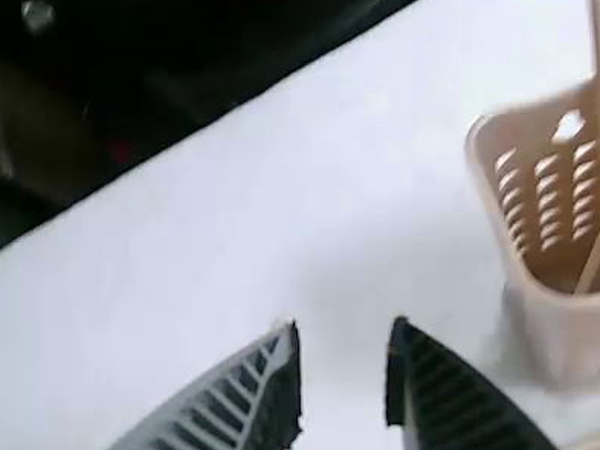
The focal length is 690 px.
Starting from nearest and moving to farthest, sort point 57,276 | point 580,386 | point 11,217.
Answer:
point 580,386, point 57,276, point 11,217

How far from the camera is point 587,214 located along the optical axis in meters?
0.311

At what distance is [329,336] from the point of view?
0.383 m

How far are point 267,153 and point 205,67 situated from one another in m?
0.336

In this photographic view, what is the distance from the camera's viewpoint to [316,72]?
45.8 cm

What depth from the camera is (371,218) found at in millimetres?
401

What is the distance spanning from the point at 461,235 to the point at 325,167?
0.318 feet

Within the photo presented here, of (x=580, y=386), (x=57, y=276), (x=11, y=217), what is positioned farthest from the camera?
(x=11, y=217)

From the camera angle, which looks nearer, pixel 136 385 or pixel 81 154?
pixel 136 385

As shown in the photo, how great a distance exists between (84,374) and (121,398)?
0.031m

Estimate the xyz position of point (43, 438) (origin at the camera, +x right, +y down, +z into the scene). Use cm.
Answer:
(-15.0, 12.5, 41.8)

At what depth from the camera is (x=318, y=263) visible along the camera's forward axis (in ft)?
1.319

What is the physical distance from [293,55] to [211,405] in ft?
2.114

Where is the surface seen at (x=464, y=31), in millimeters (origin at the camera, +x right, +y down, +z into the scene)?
(105, -123, 432)

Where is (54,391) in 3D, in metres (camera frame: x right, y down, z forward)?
(-0.148, 0.100, 0.428)

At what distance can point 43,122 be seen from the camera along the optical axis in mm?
1258

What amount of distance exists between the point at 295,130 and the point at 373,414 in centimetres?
18.6

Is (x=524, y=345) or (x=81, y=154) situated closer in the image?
(x=524, y=345)

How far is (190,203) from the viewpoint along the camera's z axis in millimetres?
449

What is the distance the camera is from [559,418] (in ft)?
1.072

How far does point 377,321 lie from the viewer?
1.234ft

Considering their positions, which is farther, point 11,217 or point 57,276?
point 11,217

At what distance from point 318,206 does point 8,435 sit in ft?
0.753
